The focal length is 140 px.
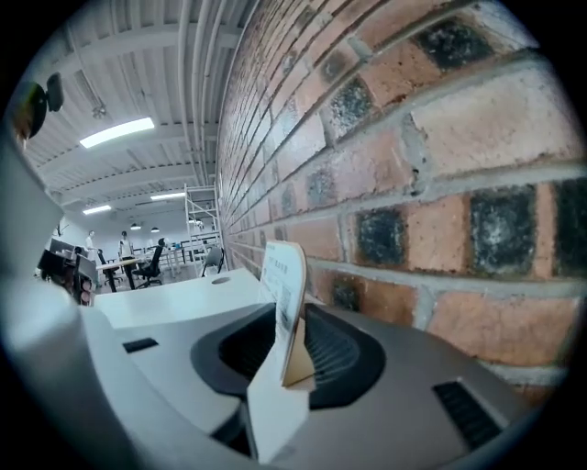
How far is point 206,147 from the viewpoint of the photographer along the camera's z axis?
2368 millimetres

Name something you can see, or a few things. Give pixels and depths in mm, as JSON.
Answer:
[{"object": "card stand", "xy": [283, 303], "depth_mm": 106}]

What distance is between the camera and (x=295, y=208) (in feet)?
0.65

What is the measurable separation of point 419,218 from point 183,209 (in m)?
5.12

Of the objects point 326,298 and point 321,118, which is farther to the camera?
point 326,298

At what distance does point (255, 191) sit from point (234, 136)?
448 mm

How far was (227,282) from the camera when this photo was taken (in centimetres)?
36.2

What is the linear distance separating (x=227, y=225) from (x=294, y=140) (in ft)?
3.94

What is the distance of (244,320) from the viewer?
74 millimetres

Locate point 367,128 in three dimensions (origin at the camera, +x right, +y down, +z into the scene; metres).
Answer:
(0.060, -0.083, 0.088)

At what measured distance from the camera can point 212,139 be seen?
2.00 metres

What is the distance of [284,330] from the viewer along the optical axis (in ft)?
0.32

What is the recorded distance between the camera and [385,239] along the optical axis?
9.4 centimetres

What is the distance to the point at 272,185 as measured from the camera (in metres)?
0.26

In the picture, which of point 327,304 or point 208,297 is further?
point 208,297

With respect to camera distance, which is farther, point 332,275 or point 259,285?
point 259,285

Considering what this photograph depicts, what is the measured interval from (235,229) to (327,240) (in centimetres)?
75.4

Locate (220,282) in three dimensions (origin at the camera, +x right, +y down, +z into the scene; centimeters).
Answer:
(-21.0, 14.4, 36.5)
